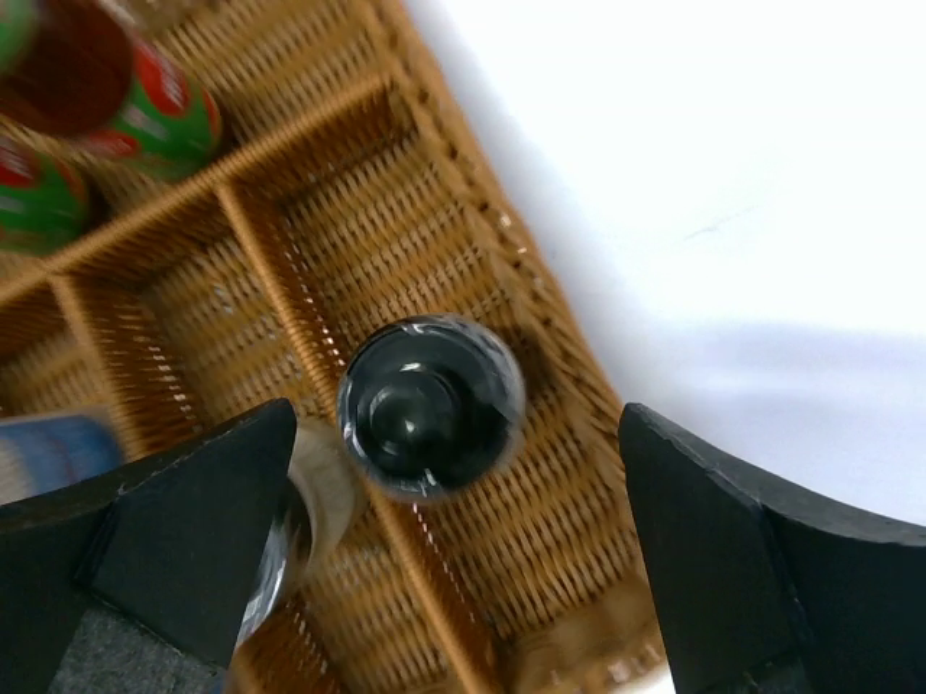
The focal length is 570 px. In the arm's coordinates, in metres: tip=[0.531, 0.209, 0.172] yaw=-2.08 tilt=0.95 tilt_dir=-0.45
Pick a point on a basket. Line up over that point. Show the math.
Basket: at (355, 213)
Where the gripper would land: (463, 410)
Gap right in the picture ≈ -0.069 m
Gap up in the picture ≈ 0.094 m
Picture right, in the arm's axes = (cos(yaw), sin(yaw)) = (cos(-2.08), sin(-2.08)) = (-0.487, -0.873)
Picture up, in the arm's axes = (-sin(yaw), cos(yaw)) = (0.873, -0.487)
Move = gap right × picture right + gap up × picture up = -0.069 × (-0.487, -0.873) + 0.094 × (0.873, -0.487) = (0.116, 0.014) m
Goal = tip + move = (0.531, 0.209) + (0.116, 0.014) = (0.647, 0.223) m
Length of the move = √(0.116² + 0.014²) = 0.117 m
Already lined up (within 0.02 m)? 0.117 ≥ 0.02, so no
